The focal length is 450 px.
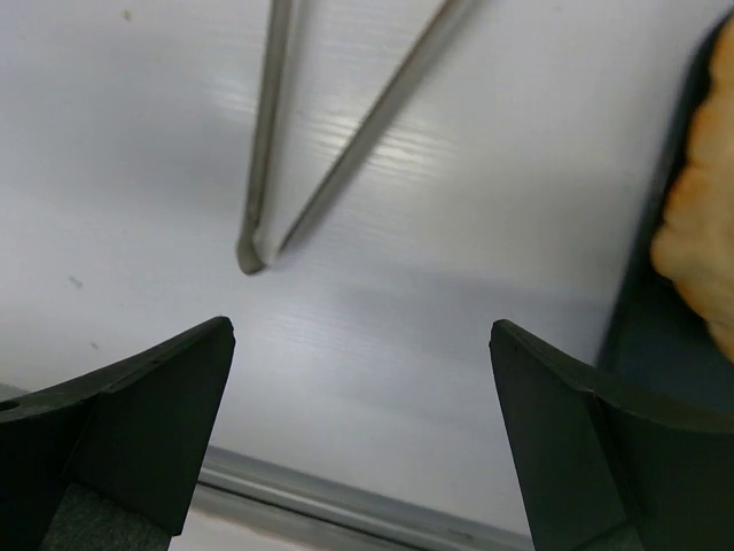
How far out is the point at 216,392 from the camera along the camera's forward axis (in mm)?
137

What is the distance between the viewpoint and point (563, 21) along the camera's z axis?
198 millimetres

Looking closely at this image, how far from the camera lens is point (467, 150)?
0.708ft

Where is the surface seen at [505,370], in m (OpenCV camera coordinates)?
(0.038, 0.029, 0.132)

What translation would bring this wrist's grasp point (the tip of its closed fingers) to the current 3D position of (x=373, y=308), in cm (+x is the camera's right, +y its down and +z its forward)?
(0.4, 0.0, 9.1)

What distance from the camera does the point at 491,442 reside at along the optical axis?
0.243 metres

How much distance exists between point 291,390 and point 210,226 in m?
0.103

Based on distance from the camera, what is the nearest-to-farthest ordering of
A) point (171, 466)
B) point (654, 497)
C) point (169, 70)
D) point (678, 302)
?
point (654, 497), point (171, 466), point (678, 302), point (169, 70)

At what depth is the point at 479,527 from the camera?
25.6 cm

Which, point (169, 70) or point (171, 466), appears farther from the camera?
point (169, 70)

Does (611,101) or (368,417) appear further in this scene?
(368,417)

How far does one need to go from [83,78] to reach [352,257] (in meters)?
0.178

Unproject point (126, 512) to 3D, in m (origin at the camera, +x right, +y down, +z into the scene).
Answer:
(-0.050, 0.048, 0.089)

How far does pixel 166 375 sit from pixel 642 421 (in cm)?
9.7

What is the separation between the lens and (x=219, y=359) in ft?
0.455

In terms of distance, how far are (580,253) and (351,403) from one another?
14.5 centimetres

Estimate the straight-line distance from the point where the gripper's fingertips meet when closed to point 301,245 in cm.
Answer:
10.3

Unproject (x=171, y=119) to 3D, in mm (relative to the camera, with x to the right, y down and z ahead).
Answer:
(-110, -81, 239)

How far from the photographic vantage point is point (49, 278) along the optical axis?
10.74 inches

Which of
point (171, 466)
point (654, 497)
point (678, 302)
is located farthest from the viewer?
point (678, 302)

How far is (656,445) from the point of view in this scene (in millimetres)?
61

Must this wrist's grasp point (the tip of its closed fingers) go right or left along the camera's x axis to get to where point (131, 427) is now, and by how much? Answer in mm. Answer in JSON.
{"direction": "left", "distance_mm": 44}

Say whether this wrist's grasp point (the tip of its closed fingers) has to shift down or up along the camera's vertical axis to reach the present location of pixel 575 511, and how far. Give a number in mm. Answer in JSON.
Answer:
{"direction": "down", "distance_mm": 27}

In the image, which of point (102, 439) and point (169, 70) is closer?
point (102, 439)

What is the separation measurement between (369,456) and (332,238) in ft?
0.418

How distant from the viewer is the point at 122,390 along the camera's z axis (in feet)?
0.286

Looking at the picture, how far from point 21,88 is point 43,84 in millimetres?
15
